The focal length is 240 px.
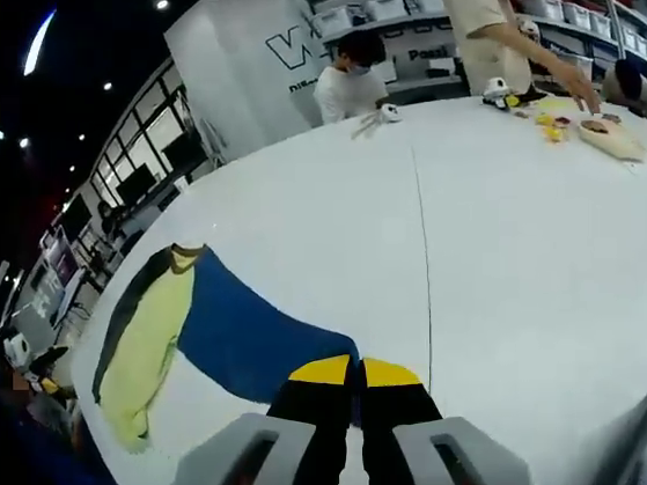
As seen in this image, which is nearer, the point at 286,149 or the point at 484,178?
the point at 484,178

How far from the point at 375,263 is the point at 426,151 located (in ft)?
0.961

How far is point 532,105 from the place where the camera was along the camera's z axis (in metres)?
0.435

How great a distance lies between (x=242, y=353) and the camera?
0.241m

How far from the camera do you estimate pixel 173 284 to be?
43.0cm

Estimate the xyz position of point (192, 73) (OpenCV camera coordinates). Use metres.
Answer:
(-1.524, -1.879, 1.971)

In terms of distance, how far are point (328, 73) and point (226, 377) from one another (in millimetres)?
1361

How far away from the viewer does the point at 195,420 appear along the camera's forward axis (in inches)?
7.67

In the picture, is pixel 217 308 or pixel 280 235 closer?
pixel 217 308

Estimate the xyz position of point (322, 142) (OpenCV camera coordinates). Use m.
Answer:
(-0.008, -0.308, 0.716)

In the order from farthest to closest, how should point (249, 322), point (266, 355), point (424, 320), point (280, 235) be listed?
point (280, 235)
point (249, 322)
point (266, 355)
point (424, 320)

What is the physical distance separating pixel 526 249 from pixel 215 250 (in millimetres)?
503

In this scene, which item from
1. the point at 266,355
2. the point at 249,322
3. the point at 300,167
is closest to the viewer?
the point at 266,355

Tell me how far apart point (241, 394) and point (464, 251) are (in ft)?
0.906

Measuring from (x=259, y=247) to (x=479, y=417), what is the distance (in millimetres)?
373

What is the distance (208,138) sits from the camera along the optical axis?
2.388 meters

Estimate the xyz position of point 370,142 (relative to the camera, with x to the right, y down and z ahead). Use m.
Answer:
(0.113, -0.247, 0.562)

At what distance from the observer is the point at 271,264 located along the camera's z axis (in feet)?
1.142

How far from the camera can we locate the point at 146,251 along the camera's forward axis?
2.393 feet

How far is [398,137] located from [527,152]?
30.4cm

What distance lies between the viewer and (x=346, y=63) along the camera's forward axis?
988 mm

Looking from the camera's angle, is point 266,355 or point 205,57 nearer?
point 266,355

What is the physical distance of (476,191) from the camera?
11.25 inches
